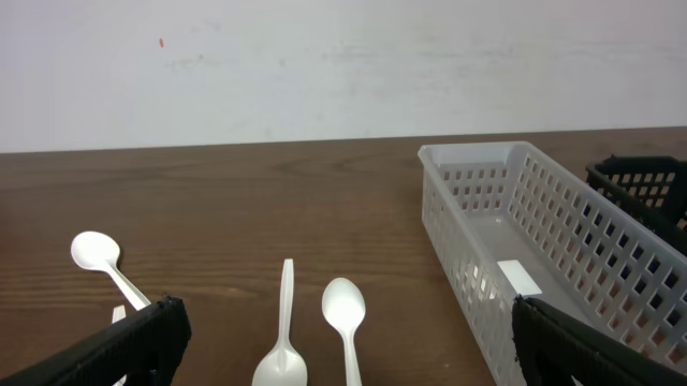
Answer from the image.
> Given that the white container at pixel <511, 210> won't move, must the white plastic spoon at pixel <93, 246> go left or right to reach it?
right
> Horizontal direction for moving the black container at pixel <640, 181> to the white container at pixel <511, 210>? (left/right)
left
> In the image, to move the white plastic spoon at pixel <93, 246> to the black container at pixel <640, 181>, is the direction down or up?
up
